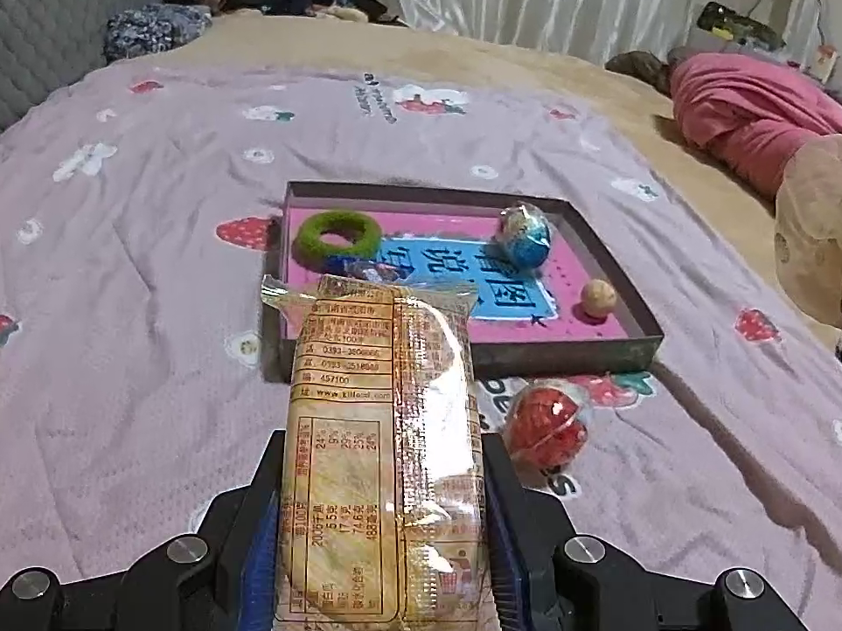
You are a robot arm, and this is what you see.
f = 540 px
The real width of the red snack at pixel 543,435 is roughly 4.9 cm.
The range from the camera to the red snack at pixel 543,435 is 29.3 cm.
